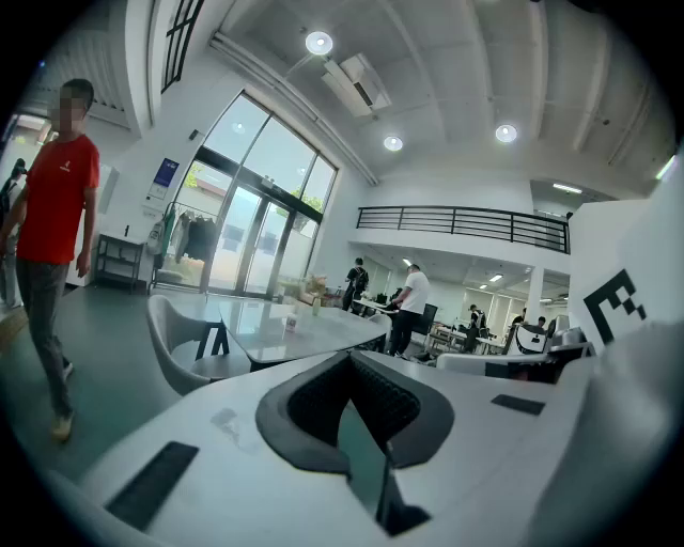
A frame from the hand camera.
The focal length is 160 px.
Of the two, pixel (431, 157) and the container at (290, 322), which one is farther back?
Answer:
Pixel (431, 157).
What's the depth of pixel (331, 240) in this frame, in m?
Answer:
4.762 m.
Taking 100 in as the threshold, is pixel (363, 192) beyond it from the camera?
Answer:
Yes.
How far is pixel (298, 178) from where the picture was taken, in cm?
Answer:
379.2 cm.
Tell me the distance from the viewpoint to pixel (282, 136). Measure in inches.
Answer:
123.4 in.
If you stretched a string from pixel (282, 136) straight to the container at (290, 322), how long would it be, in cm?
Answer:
453.5 cm.
